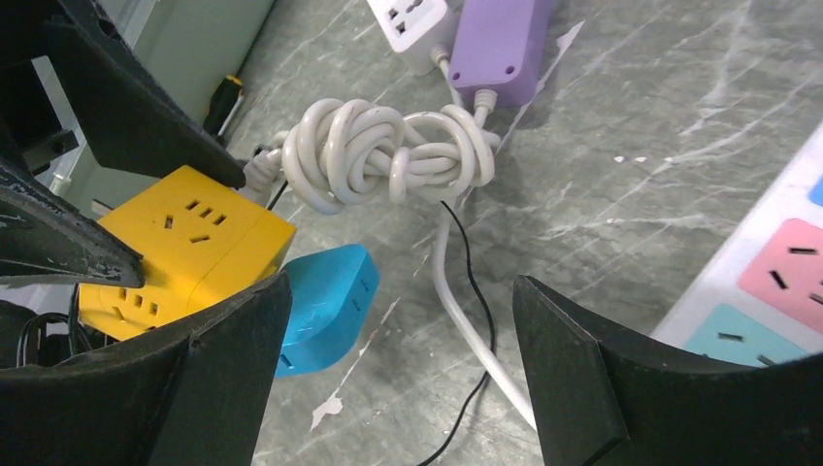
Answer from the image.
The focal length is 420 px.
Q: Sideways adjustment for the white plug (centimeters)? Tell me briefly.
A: 0.5 centimeters right.
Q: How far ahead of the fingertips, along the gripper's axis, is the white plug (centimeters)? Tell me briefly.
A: 23.1 centimeters from the fingertips.
